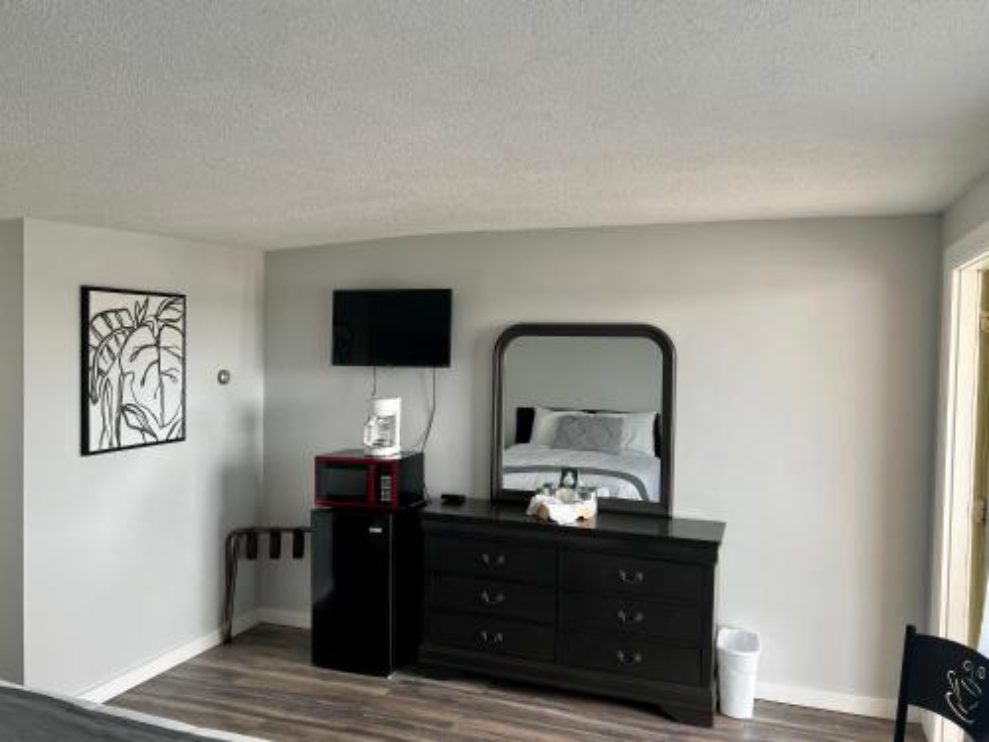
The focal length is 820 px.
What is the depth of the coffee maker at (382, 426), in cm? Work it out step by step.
Edge pixels: (383, 397), (382, 457)
Actual span ≈ 30.7 cm
Span in pixels = √((383 - 382)² + (457 - 397)²) = 60 px
Distance = focal length × actual span / span in pixels = 820 × 30.7 / 60 = 419.6 cm
